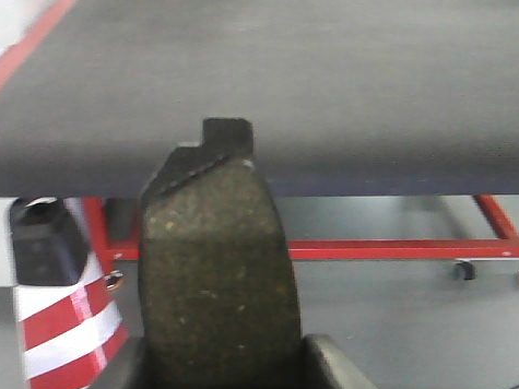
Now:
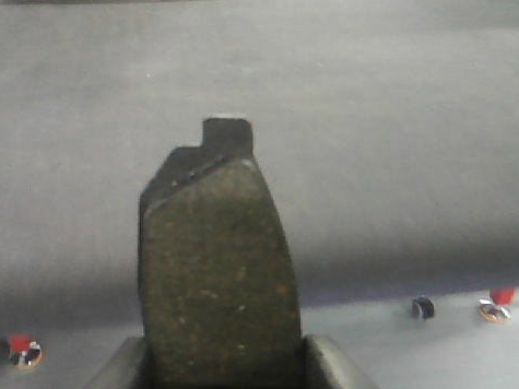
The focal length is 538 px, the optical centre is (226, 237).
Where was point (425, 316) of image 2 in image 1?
[466, 278]
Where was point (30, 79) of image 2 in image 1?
[146, 28]
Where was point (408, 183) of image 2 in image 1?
[445, 108]
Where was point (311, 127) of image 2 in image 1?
[372, 69]
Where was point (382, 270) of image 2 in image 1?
[417, 164]
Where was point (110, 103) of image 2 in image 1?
[211, 47]
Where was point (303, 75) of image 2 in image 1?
[369, 34]
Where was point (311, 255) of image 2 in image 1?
[363, 149]
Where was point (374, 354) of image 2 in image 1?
[414, 305]
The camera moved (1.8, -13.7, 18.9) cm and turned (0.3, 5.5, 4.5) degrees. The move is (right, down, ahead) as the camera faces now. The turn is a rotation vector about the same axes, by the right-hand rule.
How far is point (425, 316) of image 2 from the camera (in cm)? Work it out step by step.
Match in image 1: (466, 278)
Lens distortion: small
Without the rotation = (466, 278) rotated by (-0.3, -5.5, -4.5) degrees = (409, 263)
Disparity in y = 263 - 316 = -53 px
Pixels from centre = 263 - 237 = 26 px
Depth = (focal length * move down - pixels from centre * move ahead) / disparity = (538 * (-13.7) - 26 * 18.9) / (-53) = (-7370.6 - 491.4) / (-53) = -7862 / (-53) = 148.3 cm
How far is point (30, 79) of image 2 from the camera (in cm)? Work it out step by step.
Match in image 1: (146, 28)
Lens distortion: small
Without the rotation = (146, 28) rotated by (-0.3, -5.5, -4.5) degrees = (76, 36)
Disparity in x = 76 - 30 = 46 px
Pixels from centre = 76 - 226 = -150 px
Depth = (focal length * move right - pixels from centre * move ahead) / disparity = (538 * 1.8 - (-150) * 18.9) / 46 = (968.4 - (-2835)) / 46 = 3803.4 / 46 = 82.7 cm
